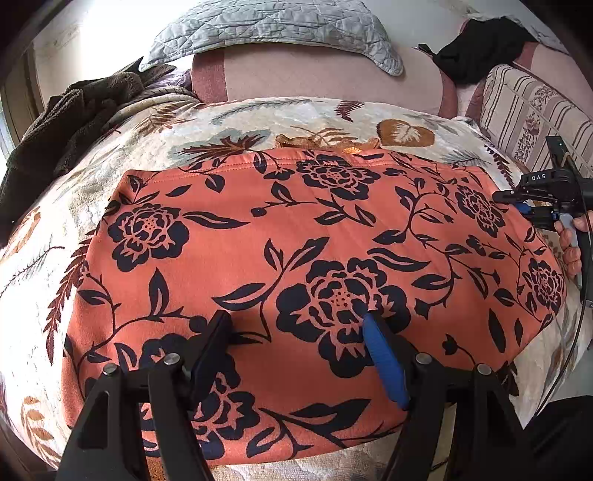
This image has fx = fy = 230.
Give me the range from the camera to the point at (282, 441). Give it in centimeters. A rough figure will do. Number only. 8
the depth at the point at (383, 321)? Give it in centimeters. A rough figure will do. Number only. 10
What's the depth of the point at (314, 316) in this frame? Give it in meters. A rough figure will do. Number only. 0.12
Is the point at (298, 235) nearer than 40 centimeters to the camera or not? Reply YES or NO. YES
